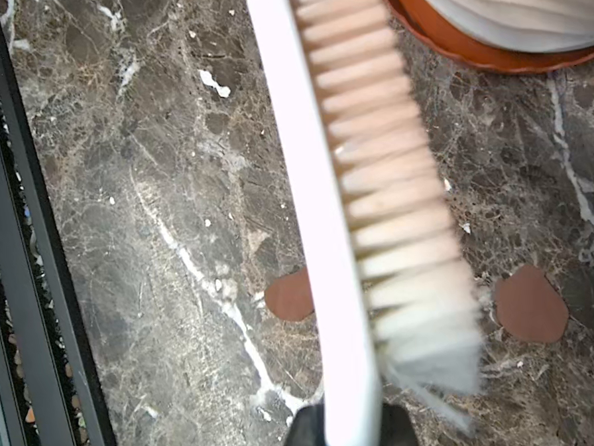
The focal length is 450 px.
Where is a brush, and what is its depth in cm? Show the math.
Pixel: (393, 283)
Endpoints: (306, 266), (459, 244)
Apparent span = √((459 − 306)² + (266 − 244)²) = 155 px
True span ≈ 3.0 cm
Distance from the camera = focal length × true span / apparent span = 450 × 3.0 / 155 = 8.7 cm
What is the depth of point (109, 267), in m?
0.305
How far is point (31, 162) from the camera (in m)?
0.326
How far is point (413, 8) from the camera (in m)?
0.306
